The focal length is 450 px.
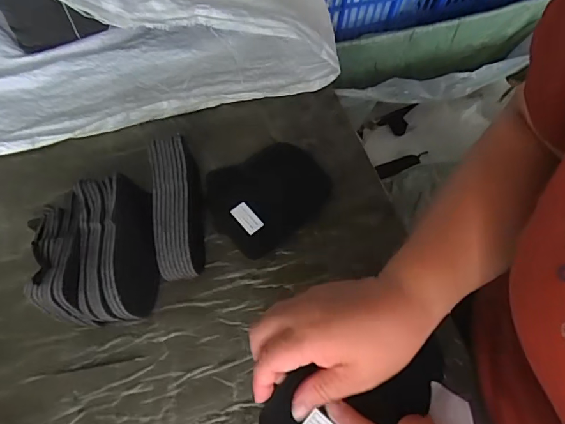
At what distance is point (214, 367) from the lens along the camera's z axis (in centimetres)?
46.4

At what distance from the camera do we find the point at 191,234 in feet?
1.74

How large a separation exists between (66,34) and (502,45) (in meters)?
0.87

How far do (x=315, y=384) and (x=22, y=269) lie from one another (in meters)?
0.38

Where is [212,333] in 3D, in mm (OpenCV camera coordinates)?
(-75, 129, 480)

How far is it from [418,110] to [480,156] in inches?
25.44

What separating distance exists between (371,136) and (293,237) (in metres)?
0.48

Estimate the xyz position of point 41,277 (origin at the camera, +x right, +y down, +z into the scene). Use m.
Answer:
(-0.221, 0.060, 0.405)

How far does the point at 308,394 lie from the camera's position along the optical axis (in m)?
0.32

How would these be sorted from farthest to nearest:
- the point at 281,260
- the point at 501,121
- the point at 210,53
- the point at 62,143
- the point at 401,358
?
1. the point at 210,53
2. the point at 62,143
3. the point at 281,260
4. the point at 501,121
5. the point at 401,358

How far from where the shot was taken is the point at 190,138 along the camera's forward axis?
0.60 metres

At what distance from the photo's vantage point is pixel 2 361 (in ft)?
1.51

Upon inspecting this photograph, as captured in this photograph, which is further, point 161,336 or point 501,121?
point 161,336

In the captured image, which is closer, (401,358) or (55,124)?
(401,358)

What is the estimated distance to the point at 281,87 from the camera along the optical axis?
0.64m

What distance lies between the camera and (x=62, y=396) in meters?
0.45

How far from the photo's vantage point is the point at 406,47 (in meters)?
0.89

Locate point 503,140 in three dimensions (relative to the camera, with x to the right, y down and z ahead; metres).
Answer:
(0.172, -0.056, 0.353)

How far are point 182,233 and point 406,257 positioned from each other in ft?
0.74

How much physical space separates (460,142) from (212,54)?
0.50m

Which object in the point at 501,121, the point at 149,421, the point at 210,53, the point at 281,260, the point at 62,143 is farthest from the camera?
the point at 210,53

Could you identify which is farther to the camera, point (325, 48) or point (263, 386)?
point (325, 48)

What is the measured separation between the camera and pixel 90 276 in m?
0.42
